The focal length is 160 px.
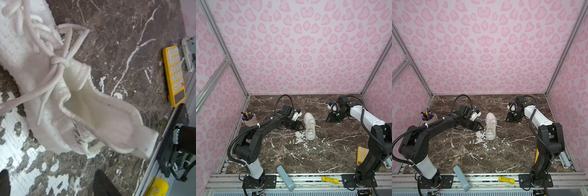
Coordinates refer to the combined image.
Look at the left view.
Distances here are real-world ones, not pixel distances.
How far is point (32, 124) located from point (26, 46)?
0.256 feet

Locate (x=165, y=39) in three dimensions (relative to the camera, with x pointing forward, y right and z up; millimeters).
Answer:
(474, 164, 143)

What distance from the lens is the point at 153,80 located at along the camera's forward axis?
1.384 ft

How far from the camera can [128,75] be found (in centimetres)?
33.7

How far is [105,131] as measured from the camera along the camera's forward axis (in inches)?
5.21

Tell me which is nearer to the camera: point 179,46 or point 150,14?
point 150,14

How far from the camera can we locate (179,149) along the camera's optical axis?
1.592ft

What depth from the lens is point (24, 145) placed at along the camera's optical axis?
169mm

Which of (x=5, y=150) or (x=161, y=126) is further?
(x=161, y=126)

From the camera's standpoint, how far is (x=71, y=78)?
0.138 m

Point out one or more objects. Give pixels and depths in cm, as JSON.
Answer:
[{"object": "knot", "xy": [59, 60], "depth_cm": 12.0}]

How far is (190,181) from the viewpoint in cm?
61.8

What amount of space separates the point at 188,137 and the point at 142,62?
212 mm

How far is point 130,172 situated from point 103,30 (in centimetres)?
25.5

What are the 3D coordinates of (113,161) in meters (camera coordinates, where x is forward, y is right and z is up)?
(0.304, 0.021, -0.103)

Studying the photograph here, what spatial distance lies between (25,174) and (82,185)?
0.100m

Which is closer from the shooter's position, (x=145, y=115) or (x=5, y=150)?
(x=5, y=150)

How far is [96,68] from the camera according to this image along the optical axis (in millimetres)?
262
